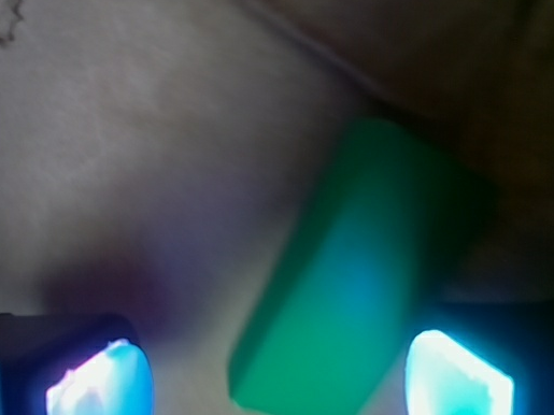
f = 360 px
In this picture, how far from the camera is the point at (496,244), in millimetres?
81 millimetres
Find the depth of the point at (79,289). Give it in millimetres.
73 millimetres
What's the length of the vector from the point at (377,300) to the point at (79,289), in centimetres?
6.2 centimetres
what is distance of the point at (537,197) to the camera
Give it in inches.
3.1 inches
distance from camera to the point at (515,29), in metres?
0.069 metres
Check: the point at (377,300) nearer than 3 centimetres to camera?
No
